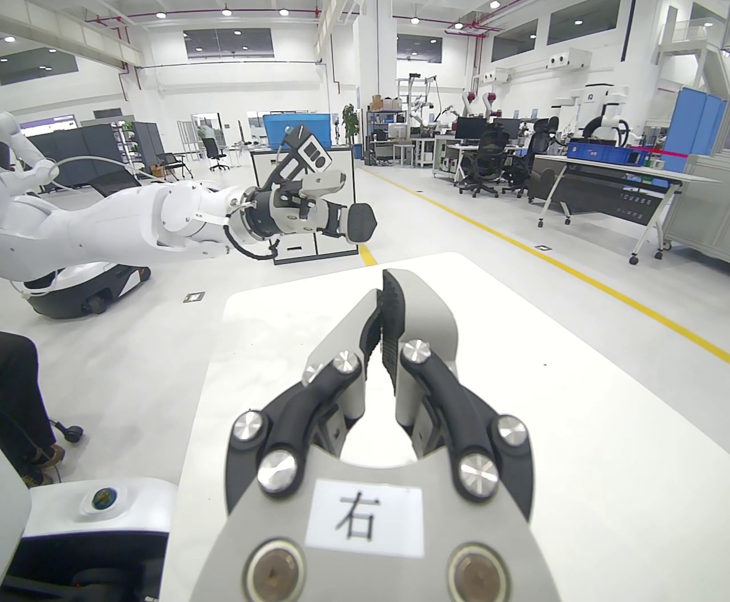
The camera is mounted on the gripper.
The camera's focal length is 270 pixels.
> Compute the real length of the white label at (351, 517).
Around 2.4 cm.
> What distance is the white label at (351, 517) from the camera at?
Around 5.6 cm.
